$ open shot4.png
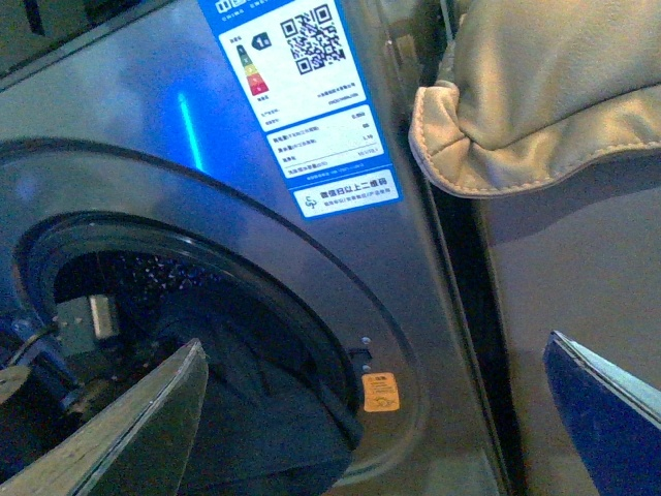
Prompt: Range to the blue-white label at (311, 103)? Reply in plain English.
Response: Roughly 8.6 inches.

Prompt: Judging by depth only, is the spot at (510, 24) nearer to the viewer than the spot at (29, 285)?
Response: Yes.

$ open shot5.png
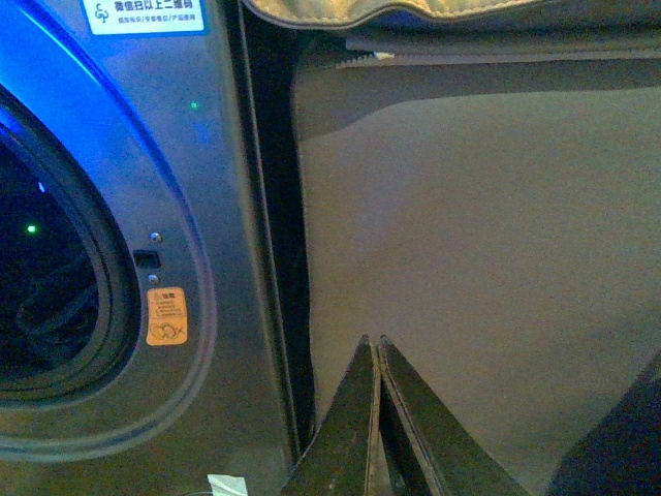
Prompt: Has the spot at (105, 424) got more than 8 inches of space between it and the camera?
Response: Yes.

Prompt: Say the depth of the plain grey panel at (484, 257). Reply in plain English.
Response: I'd estimate 12.3 inches.

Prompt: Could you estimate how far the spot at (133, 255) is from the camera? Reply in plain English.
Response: Looks like 12.5 inches.

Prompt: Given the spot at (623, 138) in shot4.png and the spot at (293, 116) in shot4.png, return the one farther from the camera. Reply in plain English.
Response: It's the spot at (293, 116) in shot4.png.

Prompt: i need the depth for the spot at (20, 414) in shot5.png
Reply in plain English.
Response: Around 17.6 inches.

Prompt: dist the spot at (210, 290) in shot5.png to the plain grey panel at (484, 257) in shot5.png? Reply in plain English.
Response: I'd say 8.5 inches.

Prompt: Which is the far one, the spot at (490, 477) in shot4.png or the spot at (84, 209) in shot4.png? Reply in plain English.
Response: The farther one is the spot at (490, 477) in shot4.png.

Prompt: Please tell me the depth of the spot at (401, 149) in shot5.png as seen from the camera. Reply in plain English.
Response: 10.7 inches from the camera.

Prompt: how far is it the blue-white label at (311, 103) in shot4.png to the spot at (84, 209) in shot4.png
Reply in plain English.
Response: About 8.8 inches apart.

